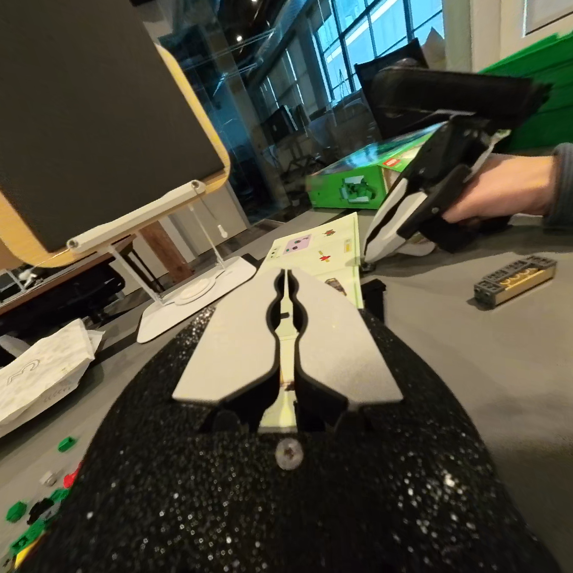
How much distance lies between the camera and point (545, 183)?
0.642ft

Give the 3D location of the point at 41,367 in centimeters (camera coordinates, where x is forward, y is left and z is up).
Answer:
(33.2, 33.9, -11.2)

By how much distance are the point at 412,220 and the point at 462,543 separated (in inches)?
9.00

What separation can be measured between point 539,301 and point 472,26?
14.502ft

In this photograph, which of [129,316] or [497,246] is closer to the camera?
[497,246]

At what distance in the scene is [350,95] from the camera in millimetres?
3975

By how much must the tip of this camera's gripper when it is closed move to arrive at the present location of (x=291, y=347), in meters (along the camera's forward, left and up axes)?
(0.090, -0.004, -0.068)

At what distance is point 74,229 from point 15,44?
247mm

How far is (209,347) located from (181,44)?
171.70 inches

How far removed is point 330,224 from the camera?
18.38 inches

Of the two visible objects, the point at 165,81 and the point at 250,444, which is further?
the point at 165,81

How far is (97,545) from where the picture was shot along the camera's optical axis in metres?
0.038

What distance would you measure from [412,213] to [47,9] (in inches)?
21.62

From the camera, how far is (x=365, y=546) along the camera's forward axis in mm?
39

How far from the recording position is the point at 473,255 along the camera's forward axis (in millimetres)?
238

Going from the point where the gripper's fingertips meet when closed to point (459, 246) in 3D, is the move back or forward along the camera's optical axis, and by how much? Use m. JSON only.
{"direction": "forward", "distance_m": 0.095}

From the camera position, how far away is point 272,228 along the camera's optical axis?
328.0 centimetres

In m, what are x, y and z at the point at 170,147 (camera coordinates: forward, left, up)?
(0.376, 0.182, 0.217)

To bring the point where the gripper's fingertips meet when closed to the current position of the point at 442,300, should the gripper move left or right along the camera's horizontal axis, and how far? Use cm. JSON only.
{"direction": "right", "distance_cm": 13.4}

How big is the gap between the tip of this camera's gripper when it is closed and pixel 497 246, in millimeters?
225

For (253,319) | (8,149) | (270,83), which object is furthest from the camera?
(270,83)

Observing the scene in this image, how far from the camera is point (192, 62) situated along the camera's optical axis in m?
3.059

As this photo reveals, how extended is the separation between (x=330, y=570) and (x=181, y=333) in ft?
0.227

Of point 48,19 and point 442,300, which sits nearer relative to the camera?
point 442,300

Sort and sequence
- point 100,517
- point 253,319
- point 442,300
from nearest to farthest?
point 100,517 < point 253,319 < point 442,300

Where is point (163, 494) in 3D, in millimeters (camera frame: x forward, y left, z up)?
(44, 23, -38)

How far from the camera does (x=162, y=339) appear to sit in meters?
0.363
